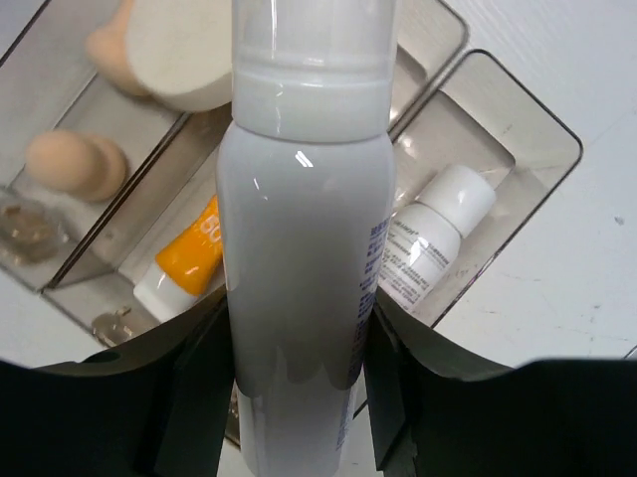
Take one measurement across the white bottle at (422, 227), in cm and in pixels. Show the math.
Physical span ≈ 3.9 cm
Edge pixels: (399, 211), (457, 252)
Span in pixels = √((457 - 399)² + (252 - 211)²) = 71 px
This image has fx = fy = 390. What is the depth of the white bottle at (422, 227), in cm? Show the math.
Depth = focal length · physical span / span in pixels = 390 · 3.9 / 71 = 21.4 cm
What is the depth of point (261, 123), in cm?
7.5
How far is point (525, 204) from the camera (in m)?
0.232
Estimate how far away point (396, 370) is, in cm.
7.8
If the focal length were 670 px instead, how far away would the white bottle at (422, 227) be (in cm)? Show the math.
Depth = focal length · physical span / span in pixels = 670 · 3.9 / 71 = 36.8 cm
